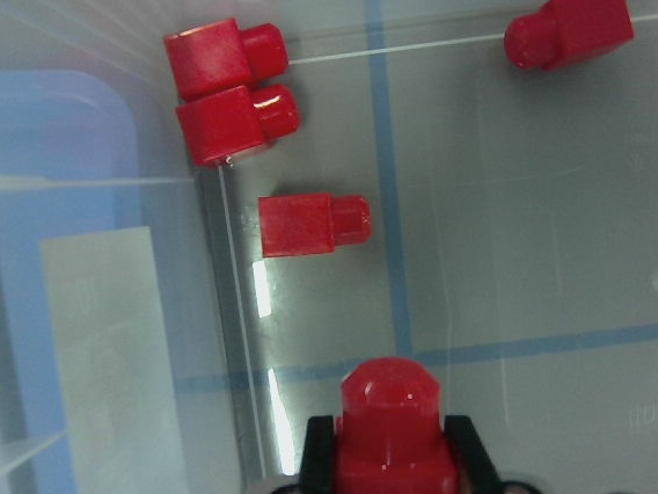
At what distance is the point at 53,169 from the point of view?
0.592ft

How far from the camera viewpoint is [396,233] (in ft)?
1.005

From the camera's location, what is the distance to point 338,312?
311mm

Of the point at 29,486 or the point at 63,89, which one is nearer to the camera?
the point at 29,486

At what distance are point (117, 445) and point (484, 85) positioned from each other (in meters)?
0.252

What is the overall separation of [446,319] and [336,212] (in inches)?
3.71

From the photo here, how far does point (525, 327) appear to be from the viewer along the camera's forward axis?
1.018 feet

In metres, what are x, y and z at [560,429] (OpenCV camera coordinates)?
(0.138, 0.109, 0.315)

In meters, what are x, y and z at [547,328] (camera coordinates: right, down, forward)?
(0.128, 0.048, 0.310)

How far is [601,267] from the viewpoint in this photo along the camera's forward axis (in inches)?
12.08

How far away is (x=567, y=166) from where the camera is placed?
11.88 inches

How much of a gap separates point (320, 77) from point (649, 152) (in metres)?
0.191

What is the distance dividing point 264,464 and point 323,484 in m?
0.220

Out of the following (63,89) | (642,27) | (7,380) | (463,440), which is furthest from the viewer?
(642,27)

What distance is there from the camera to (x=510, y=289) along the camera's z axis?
1.012 ft

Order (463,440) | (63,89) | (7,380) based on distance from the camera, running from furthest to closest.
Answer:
(63,89), (7,380), (463,440)

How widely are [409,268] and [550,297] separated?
85mm

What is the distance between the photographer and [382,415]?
13.1 centimetres

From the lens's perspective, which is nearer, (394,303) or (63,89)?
(63,89)

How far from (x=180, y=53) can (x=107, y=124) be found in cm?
6.7

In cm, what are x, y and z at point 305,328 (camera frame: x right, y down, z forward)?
(-1.4, 4.7, 31.2)

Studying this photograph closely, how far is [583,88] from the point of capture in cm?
29.8

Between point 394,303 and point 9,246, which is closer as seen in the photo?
point 9,246
